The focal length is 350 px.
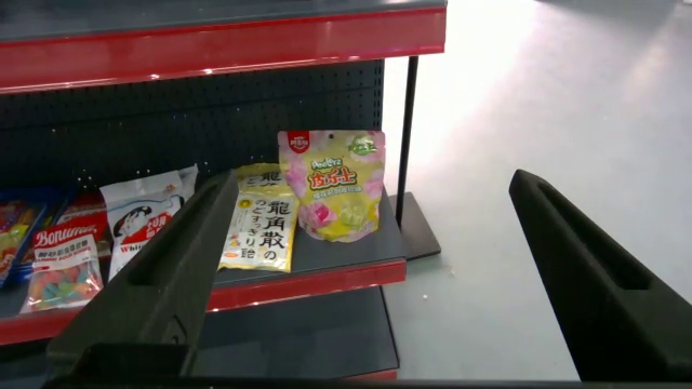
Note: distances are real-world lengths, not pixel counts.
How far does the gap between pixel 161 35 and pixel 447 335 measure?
1.018m

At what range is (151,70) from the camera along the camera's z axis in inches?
11.91

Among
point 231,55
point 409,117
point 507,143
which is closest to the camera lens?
point 231,55

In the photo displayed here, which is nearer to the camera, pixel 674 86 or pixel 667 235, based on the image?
pixel 667 235

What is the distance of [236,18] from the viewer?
11.81 inches

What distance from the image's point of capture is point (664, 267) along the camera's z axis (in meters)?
1.212

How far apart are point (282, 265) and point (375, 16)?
1.394 feet

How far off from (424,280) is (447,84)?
1.126 metres

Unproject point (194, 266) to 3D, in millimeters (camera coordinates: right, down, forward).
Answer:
(-37, 17, 87)

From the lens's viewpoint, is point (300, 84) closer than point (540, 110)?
Yes

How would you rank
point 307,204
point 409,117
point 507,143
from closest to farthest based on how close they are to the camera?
point 307,204 < point 409,117 < point 507,143

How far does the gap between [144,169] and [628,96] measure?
7.222 ft

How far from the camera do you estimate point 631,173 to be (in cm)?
150.3

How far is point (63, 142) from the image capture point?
0.683 m

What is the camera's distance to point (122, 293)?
0.236ft

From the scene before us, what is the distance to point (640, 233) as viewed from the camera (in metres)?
1.302

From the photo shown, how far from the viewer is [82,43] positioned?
0.289 meters

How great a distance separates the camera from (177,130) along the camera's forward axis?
0.704 meters

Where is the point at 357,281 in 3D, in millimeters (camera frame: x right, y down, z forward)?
(21, 151, 634)

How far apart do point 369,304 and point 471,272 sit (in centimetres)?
39.8

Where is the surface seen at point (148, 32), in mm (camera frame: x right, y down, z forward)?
(-164, -137, 294)

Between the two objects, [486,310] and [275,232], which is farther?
[486,310]

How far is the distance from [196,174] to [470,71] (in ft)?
5.390
